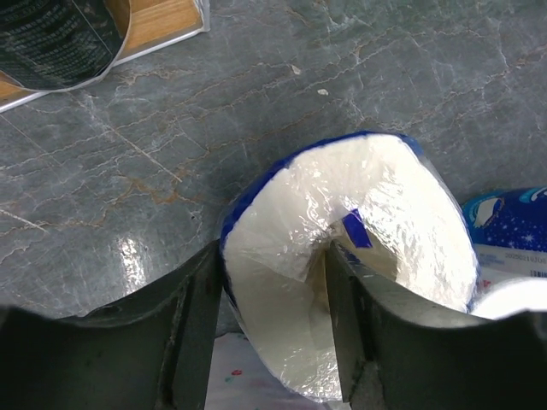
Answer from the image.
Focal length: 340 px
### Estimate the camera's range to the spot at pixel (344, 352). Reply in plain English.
In this image, the depth of the spot at pixel (344, 352) is roughly 10.6 cm.

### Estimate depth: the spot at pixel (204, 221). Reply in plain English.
The spot at pixel (204, 221) lies at roughly 23.2 cm from the camera.

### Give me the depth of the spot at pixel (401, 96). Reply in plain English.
The camera is separated from the spot at pixel (401, 96) by 26.4 cm.

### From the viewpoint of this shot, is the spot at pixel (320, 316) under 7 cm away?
no

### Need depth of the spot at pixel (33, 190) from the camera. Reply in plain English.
In camera coordinates, the spot at pixel (33, 190) has a depth of 21.0 cm.

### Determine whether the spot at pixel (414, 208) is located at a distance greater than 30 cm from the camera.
no

